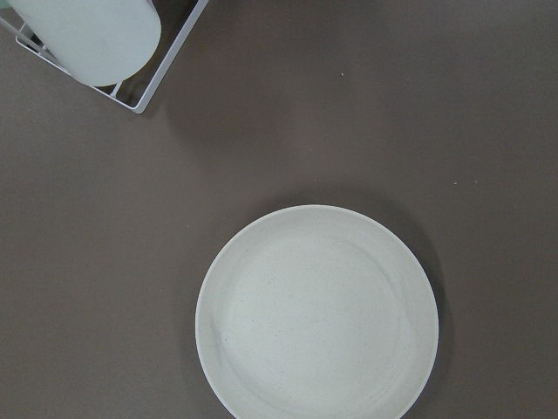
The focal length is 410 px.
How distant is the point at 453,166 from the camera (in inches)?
14.44

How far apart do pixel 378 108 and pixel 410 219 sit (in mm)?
105

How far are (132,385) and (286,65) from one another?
32.5cm

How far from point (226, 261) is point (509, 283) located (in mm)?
251

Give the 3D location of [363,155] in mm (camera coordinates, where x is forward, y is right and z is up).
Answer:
(371, 76, 51)

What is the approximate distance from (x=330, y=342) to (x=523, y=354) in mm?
170

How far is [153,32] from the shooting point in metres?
0.282

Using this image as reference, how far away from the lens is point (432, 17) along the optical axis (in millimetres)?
376

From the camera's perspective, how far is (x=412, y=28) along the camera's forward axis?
1.233ft

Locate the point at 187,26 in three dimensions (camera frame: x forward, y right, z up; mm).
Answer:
(377, -86, 172)

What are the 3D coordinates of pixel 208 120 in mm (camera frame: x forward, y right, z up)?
(378, -66, 86)

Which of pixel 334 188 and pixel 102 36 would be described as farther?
pixel 334 188

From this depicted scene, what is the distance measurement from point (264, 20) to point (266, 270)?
23.3cm

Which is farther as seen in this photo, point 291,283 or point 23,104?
point 23,104

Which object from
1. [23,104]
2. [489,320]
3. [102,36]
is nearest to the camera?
[102,36]

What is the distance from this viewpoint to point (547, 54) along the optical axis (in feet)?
1.213

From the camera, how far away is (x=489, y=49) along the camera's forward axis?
0.372 metres

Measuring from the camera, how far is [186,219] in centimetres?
37.3

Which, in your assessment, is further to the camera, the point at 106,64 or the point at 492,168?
the point at 492,168

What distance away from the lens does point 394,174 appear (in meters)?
0.369

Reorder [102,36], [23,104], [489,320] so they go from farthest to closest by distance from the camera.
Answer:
[23,104]
[489,320]
[102,36]

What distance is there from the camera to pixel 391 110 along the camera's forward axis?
0.372 m

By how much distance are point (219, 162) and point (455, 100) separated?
22.4 cm
